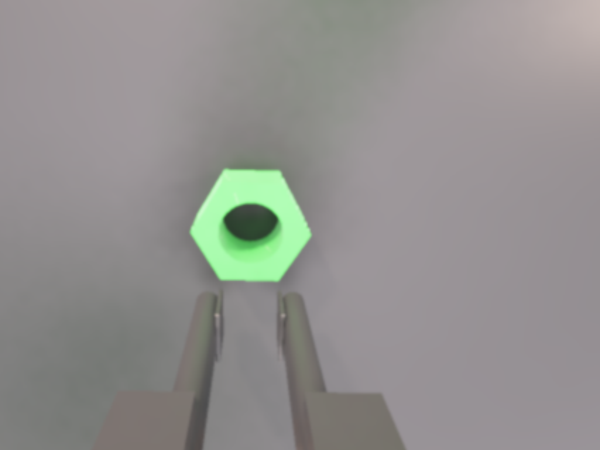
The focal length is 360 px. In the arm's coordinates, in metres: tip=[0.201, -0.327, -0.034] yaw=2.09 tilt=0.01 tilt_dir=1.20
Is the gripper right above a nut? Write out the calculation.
Nut: at (259, 253)
Spot straight below the gripper: (250, 288)
Offset right in the image ≈ 0.003 m
Offset up in the image ≈ 0.024 m
Image right, in the arm's axes = (cos(yaw), sin(yaw)) = (cos(2.09), sin(2.09)) = (-0.496, 0.868)
Image up, in the arm's axes = (-sin(yaw), cos(yaw)) = (-0.868, -0.496)
Move = offset right × image right + offset up × image up = 0.003 × (-0.496, 0.868) + 0.024 × (-0.868, -0.496) = (-0.022, -0.009) m
Goal = tip + move = (0.201, -0.327) + (-0.022, -0.009) = (0.179, -0.336) m
Distance to move = √((-0.022)² + (-0.009)²) = 0.024 m
Lined up (within 0.02 m)? 0.024 ≥ 0.02, so no
